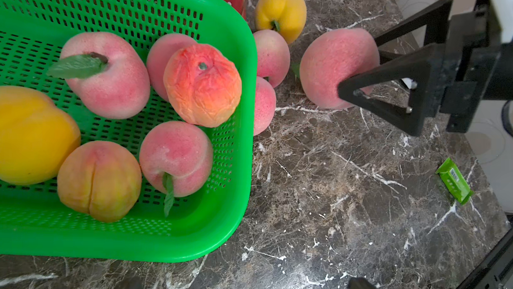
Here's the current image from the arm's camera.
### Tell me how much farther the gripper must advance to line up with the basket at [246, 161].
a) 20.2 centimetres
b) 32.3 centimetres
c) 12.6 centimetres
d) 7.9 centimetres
c)

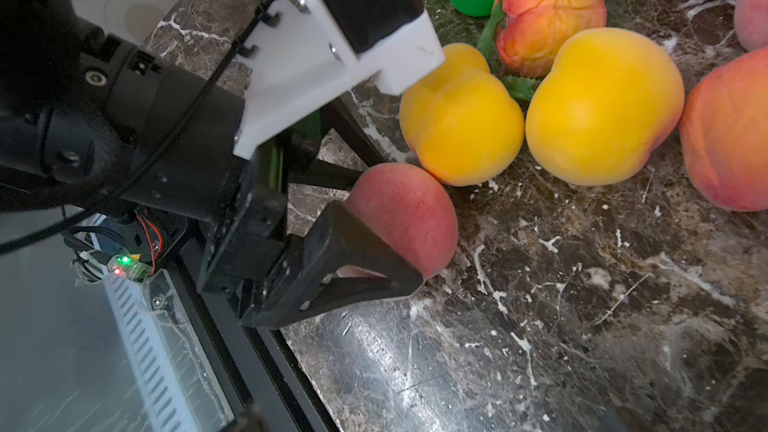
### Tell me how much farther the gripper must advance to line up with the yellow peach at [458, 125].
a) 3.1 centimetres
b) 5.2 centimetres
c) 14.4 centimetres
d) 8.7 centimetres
c)

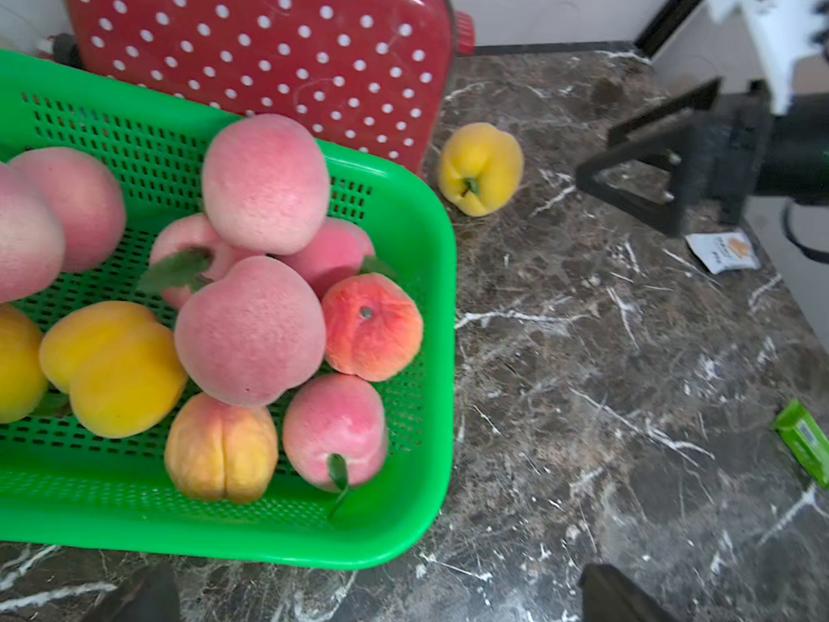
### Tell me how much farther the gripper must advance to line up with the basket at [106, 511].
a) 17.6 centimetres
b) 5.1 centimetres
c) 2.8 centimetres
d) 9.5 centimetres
d)

